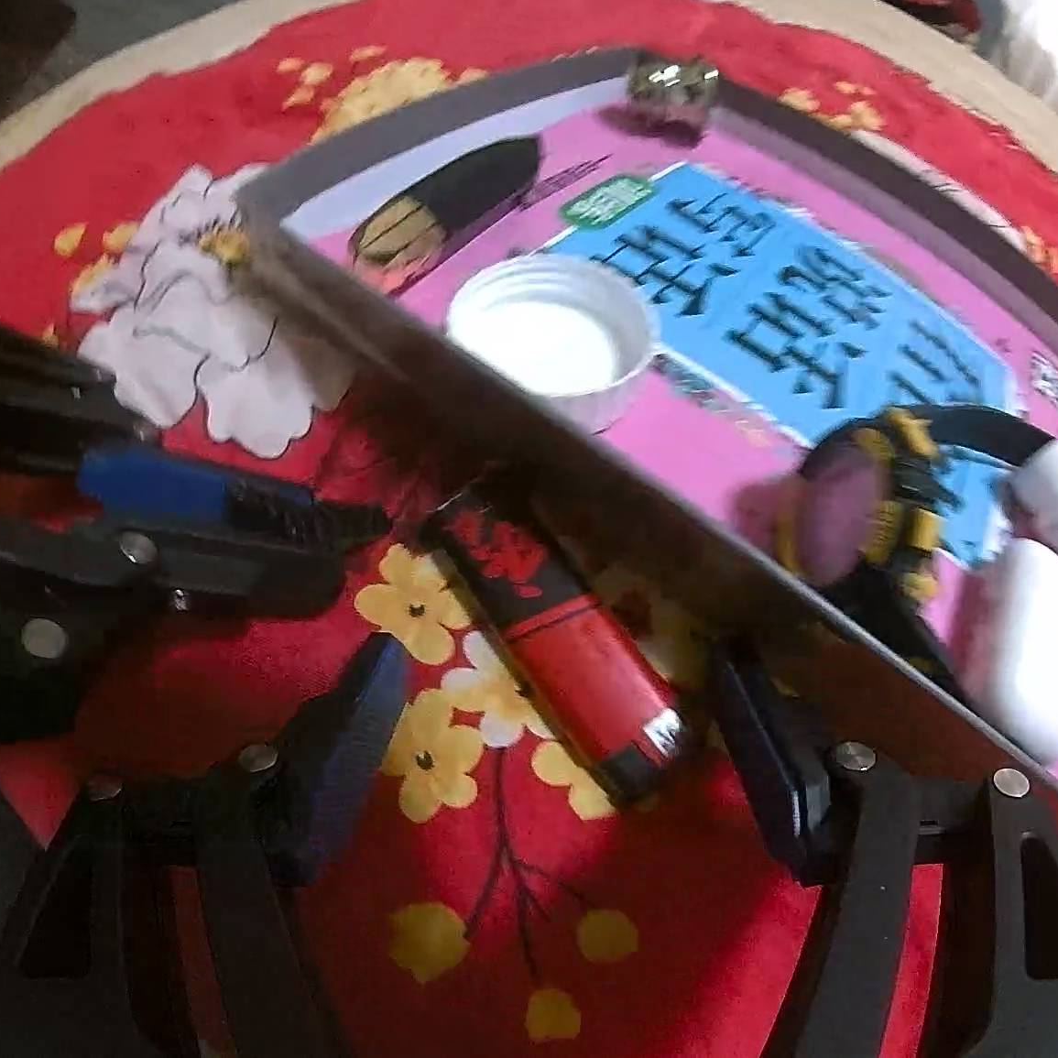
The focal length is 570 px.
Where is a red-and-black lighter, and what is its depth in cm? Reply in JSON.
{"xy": [605, 700], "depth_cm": 10.8}
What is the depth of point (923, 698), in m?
0.082
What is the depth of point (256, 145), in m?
0.193
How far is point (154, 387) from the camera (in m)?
0.130
